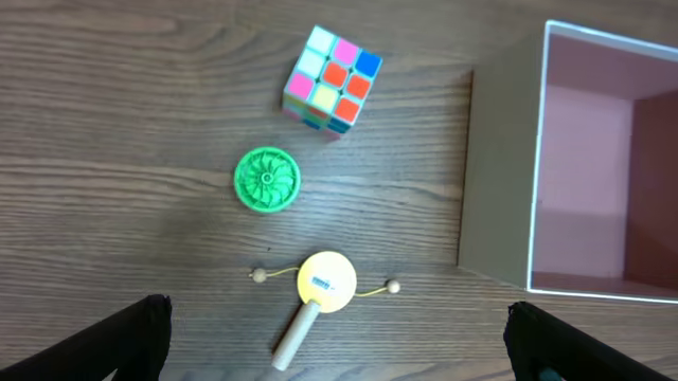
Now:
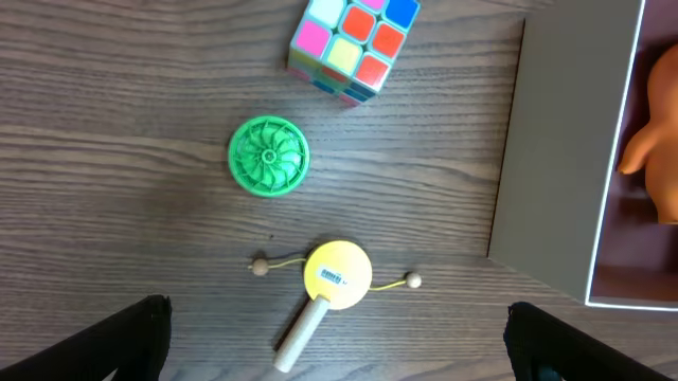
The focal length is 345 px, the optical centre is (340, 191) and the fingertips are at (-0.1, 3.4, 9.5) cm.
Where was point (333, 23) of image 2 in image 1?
[316, 74]
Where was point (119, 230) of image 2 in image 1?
[140, 245]
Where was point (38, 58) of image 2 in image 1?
[84, 106]
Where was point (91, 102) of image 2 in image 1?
[123, 139]
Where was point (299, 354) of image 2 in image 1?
[294, 353]
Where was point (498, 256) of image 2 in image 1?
[465, 263]
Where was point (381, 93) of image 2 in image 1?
[358, 128]
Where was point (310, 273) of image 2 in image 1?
[303, 280]
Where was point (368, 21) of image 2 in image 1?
[342, 73]
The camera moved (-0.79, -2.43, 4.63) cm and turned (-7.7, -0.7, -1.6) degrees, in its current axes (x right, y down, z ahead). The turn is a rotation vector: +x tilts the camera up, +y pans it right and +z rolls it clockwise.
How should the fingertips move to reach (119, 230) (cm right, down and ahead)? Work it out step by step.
In image 1: (140, 245)
Lens distortion: small
With the camera's turn undone = (140, 245) rotated by (7.7, 0.7, 1.6) degrees = (147, 193)
Shift in y = 193 - 230 = -37 px
Pixels from centre = 193 - 191 = 2 px
Depth = (focal length * move down - pixels from centre * move ahead) / shift = (345 * (-2.43) - 2 * 4.63) / (-37) = (-838.35 - 9.26) / (-37) = -847.61 / (-37) = 22.9 cm
Right of the camera = (x - centre x) * depth / focal length = (119 - 340) * 22.9 / 345 = -14.7 cm
Down from the camera = (y - centre y) * depth / focal length = (230 - 191) * 22.9 / 345 = 2.6 cm
From the fingertips = (right, down, depth) - fingertips = (-14.7, 2.6, 22.9) - (-0.1, 3.4, 9.5) = (-14.6, -0.8, 13.4) cm
Between the fingers? no
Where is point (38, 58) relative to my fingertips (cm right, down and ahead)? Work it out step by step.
In image 1: (84, 106)
Lens distortion: small
With the camera's turn undone = (84, 106) rotated by (7.7, 0.7, 1.6) degrees = (82, 48)
Shift in x = 82 - 38 = 44 px
Pixels from centre = 82 - 340 = -258 px
Depth = (focal length * move right - pixels from centre * move ahead) / shift = (345 * (-0.79) - (-258) * 4.63) / 44 = (-272.55 - (-1194.54)) / 44 = 921.99 / 44 = 21.0 cm
Right of the camera ~ -18.6 cm
Down from the camera ~ -8.2 cm
From the fingertips = (right, down, depth) - fingertips = (-18.6, -8.2, 21.0) - (-0.1, 3.4, 9.5) = (-18.5, -11.6, 11.5) cm
Between the fingers? no
